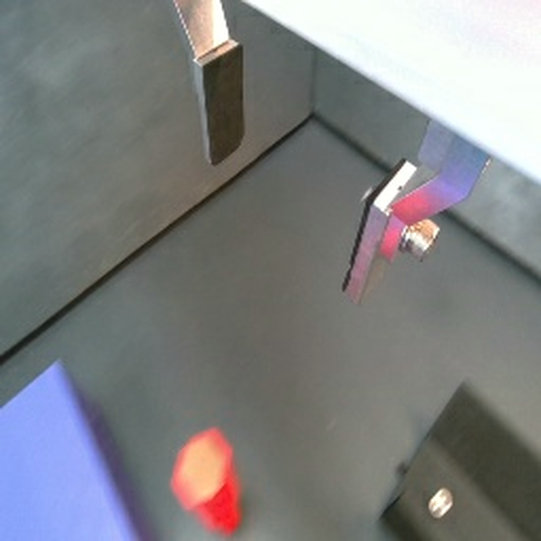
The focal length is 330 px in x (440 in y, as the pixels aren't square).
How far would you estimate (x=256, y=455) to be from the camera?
0.796 feet

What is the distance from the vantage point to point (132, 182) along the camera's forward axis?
0.33m

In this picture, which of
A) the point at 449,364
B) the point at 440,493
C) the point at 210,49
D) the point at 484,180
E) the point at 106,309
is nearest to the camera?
the point at 210,49

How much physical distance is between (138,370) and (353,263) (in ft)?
0.70

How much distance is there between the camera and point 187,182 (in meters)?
0.35

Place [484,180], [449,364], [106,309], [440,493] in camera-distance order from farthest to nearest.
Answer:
1. [484,180]
2. [106,309]
3. [449,364]
4. [440,493]

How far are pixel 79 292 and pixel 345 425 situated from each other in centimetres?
25.1

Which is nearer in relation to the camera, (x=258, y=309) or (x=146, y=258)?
(x=258, y=309)

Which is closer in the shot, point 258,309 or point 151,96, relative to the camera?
point 258,309

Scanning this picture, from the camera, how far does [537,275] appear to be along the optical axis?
0.31m

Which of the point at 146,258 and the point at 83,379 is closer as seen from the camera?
the point at 83,379

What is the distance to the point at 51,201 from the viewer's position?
0.958 ft

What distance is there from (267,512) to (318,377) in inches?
3.37

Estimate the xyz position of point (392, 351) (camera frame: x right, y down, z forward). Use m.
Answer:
(0.108, 0.050, 0.280)

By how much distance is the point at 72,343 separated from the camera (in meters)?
0.29

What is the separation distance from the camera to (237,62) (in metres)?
0.15

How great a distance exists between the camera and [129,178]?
1.063 ft

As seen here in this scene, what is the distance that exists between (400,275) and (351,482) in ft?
0.51

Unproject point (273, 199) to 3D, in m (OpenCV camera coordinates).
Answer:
(0.011, -0.061, 0.370)

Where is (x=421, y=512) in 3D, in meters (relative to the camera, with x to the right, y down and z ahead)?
(0.087, 0.099, 0.180)

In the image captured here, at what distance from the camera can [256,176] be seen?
15.31 inches

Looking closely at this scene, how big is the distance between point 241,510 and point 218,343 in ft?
0.33

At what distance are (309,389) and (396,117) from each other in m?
0.26
